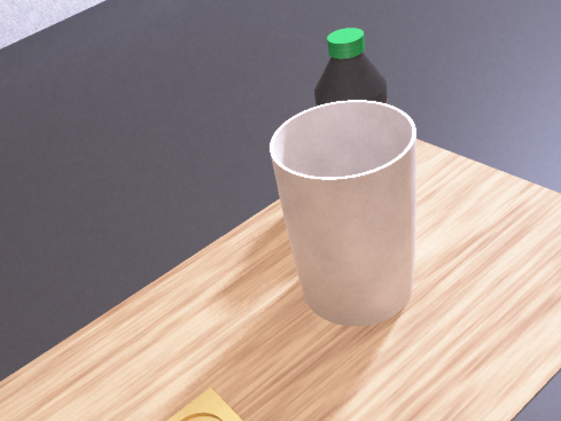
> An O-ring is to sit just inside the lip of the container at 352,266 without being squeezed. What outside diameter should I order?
9 cm
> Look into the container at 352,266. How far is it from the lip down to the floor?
14 cm
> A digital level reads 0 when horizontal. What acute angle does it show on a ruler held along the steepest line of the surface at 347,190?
90 degrees
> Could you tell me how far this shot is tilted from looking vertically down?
52 degrees
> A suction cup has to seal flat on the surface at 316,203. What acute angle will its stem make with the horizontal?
0 degrees
